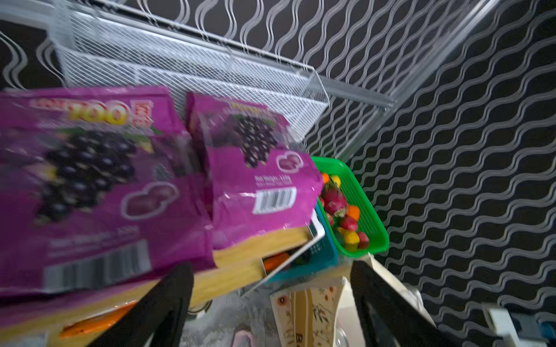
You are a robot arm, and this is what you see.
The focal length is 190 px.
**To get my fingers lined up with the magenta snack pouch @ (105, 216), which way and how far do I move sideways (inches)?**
Something like 4.2in to the left.

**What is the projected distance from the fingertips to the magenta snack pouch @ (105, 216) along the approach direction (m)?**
Approx. 0.038m.

